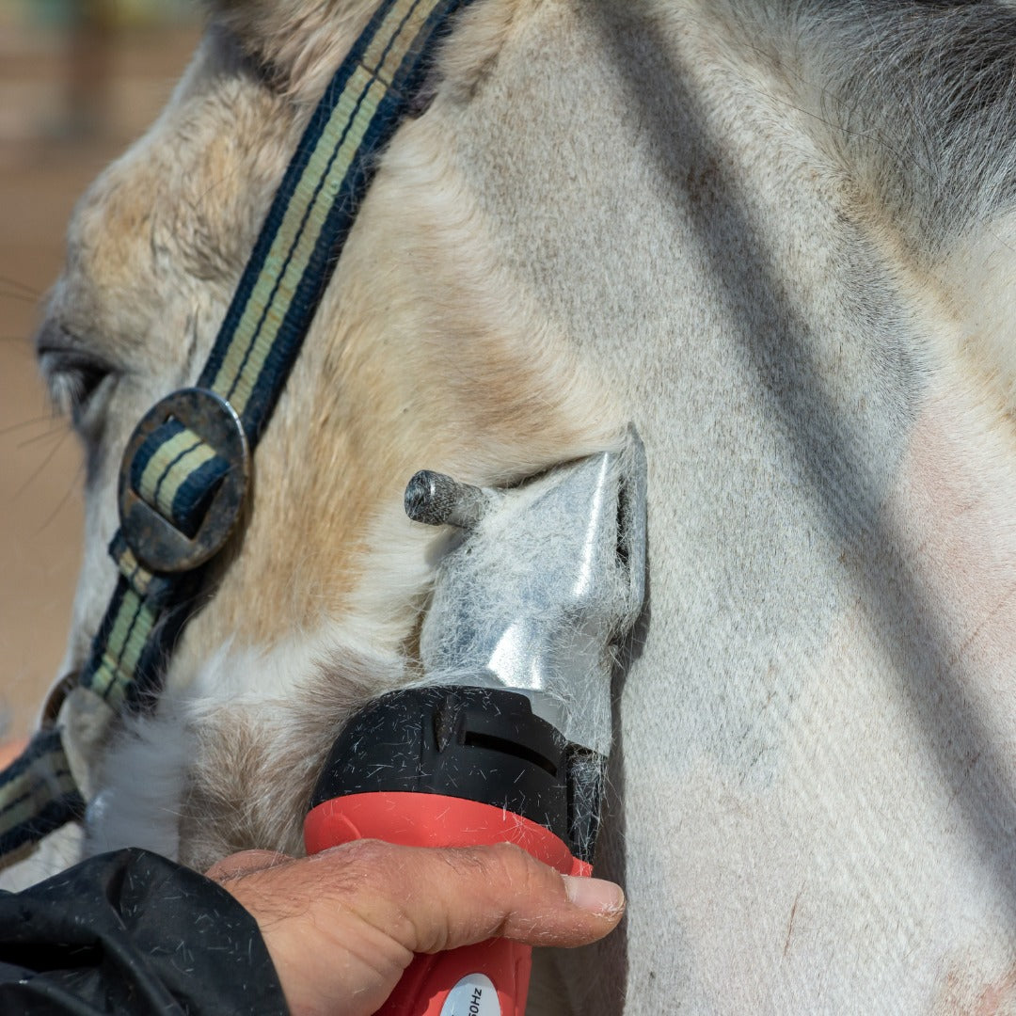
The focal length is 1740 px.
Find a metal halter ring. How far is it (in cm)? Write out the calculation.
Position in the image: (225, 500)
Opposite edges: (164, 571), (213, 392)
Size in pixels = sqrt((213 - 164)**2 + (571 - 392)**2) = 186 px
True size ~ 5.4 cm
Depth = focal length * true size / size in pixels = 1740 * 5.4 / 186 = 50.5 cm
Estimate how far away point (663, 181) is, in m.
0.430
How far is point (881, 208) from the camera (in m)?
0.410
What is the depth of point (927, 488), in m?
0.395
